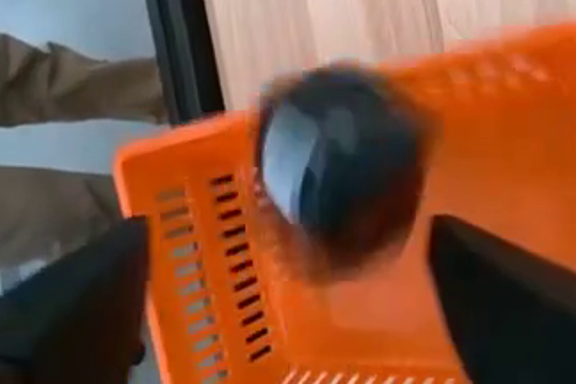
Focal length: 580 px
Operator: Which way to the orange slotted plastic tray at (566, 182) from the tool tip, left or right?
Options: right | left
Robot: right
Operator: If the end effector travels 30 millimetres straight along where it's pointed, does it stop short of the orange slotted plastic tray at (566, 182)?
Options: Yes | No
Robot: Yes
